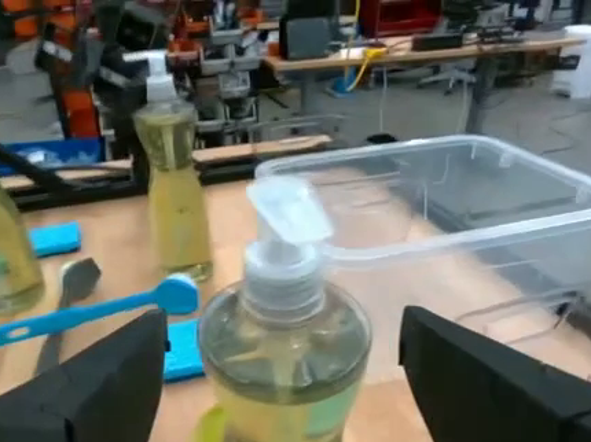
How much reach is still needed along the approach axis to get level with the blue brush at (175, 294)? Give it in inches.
12.6 inches
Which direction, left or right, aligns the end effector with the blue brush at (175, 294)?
left
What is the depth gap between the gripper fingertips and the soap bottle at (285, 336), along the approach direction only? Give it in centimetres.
3.0 centimetres
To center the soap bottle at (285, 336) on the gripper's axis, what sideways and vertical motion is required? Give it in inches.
0.2 inches right, then 0.9 inches down
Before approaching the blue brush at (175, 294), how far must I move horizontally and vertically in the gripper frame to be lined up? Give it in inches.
3.0 inches left, then 5.9 inches down
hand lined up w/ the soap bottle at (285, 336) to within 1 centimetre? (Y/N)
N
